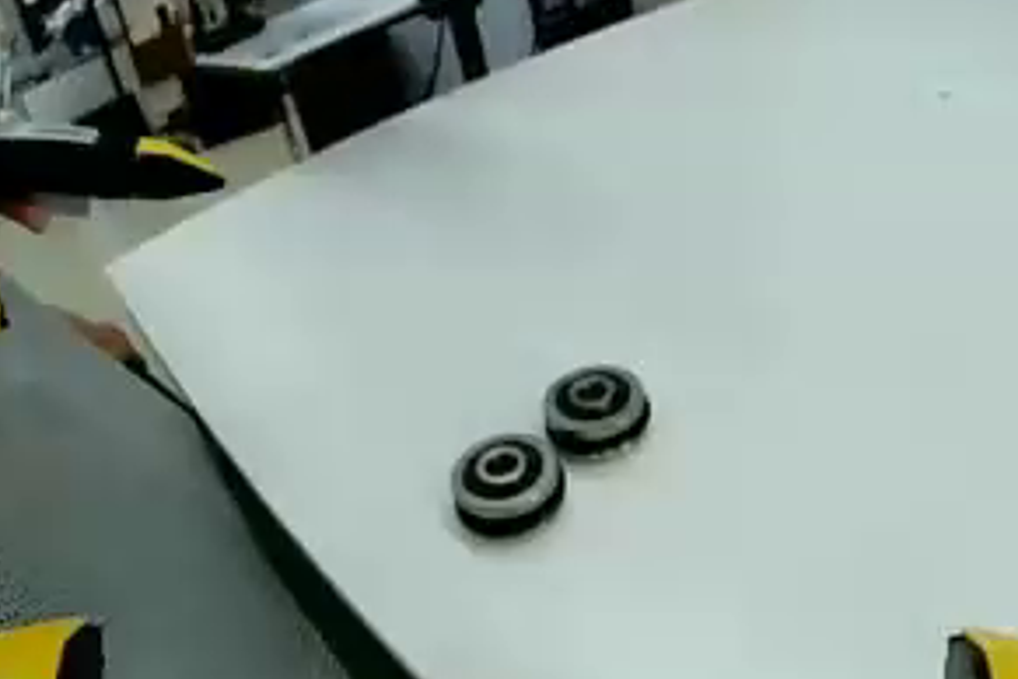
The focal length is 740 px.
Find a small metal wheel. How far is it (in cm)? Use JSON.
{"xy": [505, 474], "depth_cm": 27.3}
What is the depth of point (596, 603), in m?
0.235
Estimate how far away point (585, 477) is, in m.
0.285
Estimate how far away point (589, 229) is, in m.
0.451
